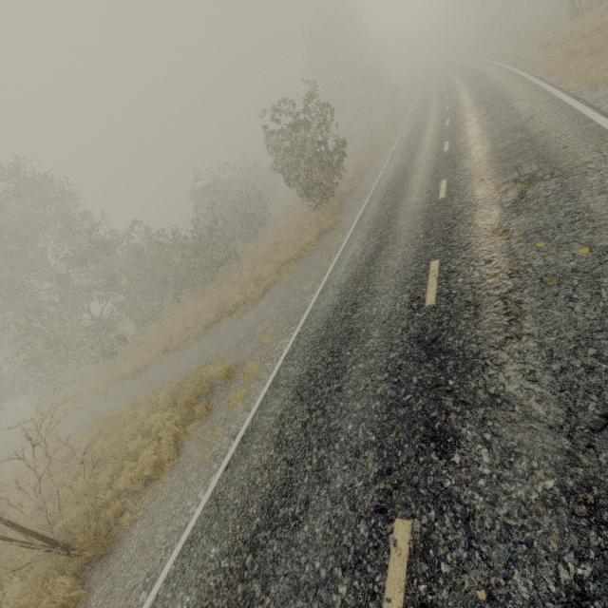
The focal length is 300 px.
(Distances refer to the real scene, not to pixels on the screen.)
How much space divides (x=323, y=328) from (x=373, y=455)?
12.1 ft

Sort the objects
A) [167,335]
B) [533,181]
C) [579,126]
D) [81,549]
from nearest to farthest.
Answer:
[81,549] → [533,181] → [579,126] → [167,335]

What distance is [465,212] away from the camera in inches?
292

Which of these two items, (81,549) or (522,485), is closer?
(522,485)

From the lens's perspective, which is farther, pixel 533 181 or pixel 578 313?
pixel 533 181

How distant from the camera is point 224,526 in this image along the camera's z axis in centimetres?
446

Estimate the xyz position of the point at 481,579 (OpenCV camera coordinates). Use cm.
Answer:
(144, 224, 247)

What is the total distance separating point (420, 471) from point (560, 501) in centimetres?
121

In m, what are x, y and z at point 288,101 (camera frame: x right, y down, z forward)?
(-0.76, -9.87, 14.79)

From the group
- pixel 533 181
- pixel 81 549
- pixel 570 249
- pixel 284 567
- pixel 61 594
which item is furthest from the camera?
pixel 533 181

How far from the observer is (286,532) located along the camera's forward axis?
149 inches

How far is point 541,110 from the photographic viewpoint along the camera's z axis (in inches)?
390

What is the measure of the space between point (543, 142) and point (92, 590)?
45.6 ft

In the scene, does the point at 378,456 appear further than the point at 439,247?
No

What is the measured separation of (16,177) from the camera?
51.8 ft

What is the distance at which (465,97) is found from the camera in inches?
754

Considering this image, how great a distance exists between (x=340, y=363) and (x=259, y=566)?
10.4ft

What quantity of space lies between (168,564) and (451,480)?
4.42 meters

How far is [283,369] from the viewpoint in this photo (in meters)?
6.98

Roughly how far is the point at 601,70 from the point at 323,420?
14147 mm

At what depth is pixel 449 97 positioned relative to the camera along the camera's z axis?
2264cm

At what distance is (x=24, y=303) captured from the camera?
16.3m

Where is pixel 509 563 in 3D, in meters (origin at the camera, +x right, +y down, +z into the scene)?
(1.65, 2.09, 2.45)
